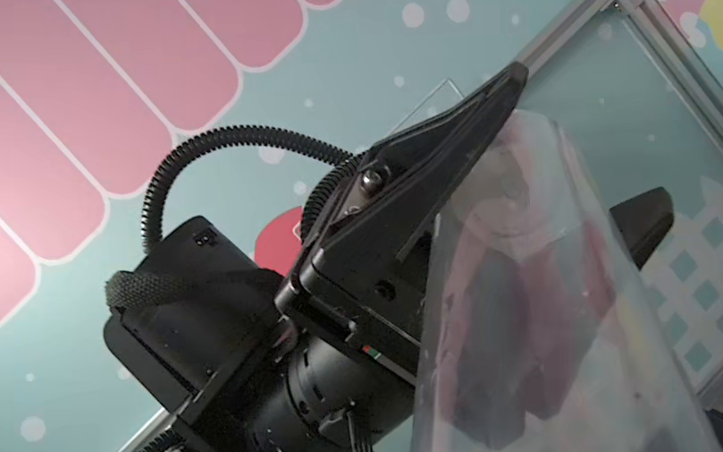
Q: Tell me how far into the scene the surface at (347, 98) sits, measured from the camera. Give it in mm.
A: 739
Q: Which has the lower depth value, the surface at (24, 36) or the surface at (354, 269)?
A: surface at (354, 269)
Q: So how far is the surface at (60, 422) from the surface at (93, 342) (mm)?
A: 95
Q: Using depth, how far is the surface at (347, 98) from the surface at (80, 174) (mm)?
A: 318
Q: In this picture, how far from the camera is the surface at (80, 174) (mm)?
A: 737
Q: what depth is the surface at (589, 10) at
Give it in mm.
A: 713
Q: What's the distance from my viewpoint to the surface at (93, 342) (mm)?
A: 743
